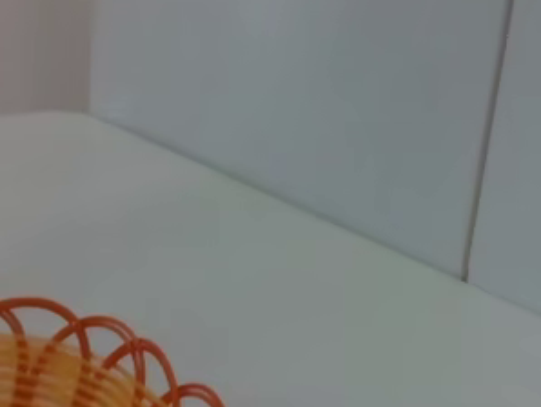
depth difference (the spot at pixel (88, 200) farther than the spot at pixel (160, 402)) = 11.9 inches
